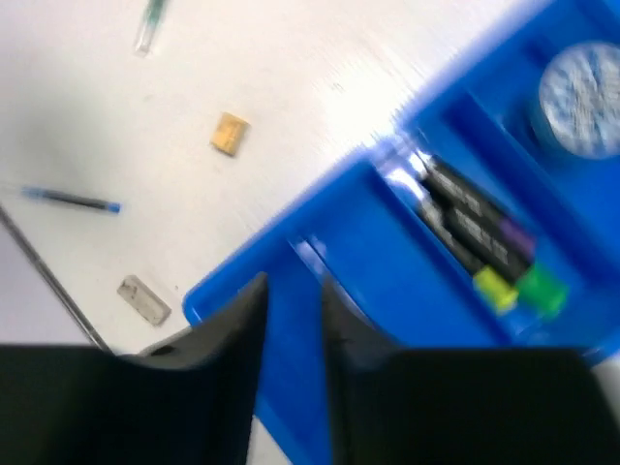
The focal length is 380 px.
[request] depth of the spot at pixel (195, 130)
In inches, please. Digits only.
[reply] 14.2
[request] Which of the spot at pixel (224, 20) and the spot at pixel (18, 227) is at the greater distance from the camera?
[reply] spot at pixel (18, 227)
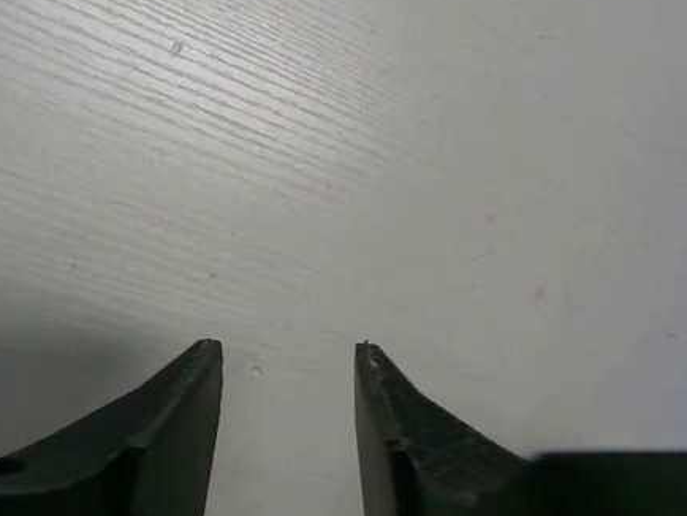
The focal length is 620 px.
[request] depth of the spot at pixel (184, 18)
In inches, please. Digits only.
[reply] 8.5
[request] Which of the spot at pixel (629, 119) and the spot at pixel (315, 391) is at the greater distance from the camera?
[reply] spot at pixel (629, 119)
